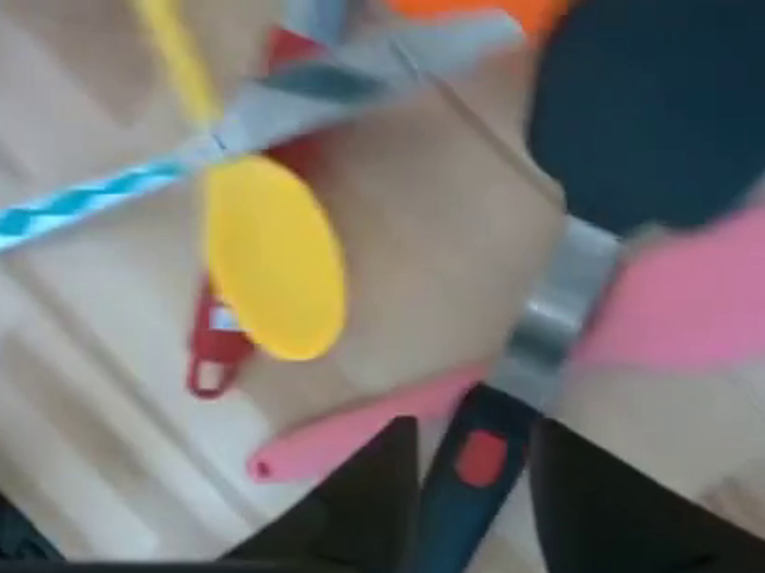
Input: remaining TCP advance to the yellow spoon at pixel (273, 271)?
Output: 78 mm
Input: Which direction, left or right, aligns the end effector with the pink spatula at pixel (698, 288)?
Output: right
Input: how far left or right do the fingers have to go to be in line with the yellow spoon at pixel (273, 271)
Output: 54 mm left
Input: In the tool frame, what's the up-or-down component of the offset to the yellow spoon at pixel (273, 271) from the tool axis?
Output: 11 mm up
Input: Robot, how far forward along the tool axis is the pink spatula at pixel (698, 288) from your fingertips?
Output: 72 mm
